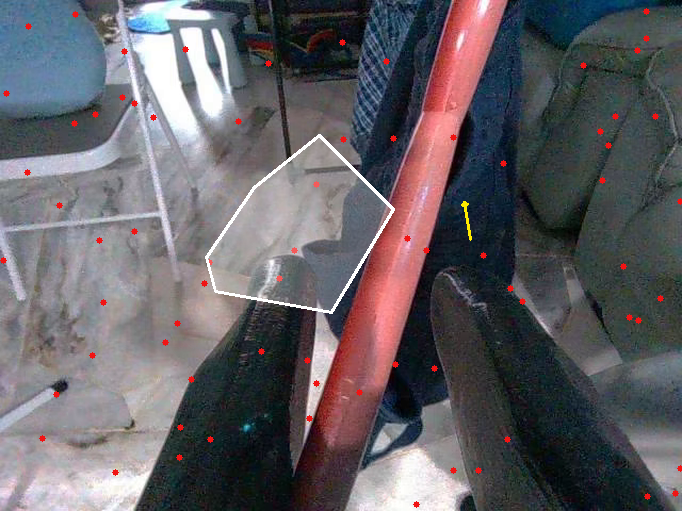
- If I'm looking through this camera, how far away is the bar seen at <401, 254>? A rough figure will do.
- 9 cm
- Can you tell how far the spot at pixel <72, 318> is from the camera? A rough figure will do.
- 108 cm
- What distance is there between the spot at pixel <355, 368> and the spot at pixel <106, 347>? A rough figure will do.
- 111 cm
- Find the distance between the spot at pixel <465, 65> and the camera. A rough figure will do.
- 10 cm
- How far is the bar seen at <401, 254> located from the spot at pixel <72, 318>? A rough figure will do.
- 121 cm
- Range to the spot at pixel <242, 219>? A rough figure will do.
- 131 cm
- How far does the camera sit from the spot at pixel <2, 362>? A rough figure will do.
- 100 cm
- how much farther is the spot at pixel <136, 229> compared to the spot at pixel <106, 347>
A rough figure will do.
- 27 cm
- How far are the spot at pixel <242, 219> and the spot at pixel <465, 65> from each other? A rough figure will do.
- 126 cm
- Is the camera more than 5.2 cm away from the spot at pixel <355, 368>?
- yes
